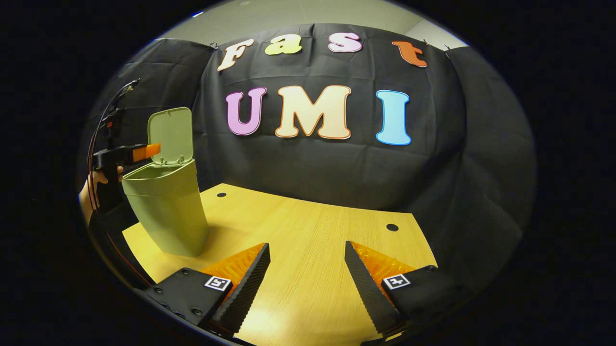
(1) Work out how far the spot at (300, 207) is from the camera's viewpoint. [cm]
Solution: 60.3 centimeters
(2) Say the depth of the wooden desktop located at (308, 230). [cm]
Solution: 45.6 centimeters
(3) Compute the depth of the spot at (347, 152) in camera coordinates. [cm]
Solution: 58.1 centimeters
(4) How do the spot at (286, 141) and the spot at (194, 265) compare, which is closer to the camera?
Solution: The spot at (194, 265)
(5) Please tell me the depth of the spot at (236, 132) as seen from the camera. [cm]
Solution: 70.7 centimeters
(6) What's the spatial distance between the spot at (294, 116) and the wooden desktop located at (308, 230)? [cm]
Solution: 50.1 centimeters
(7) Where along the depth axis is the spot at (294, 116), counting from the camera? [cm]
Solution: 59.5 centimeters
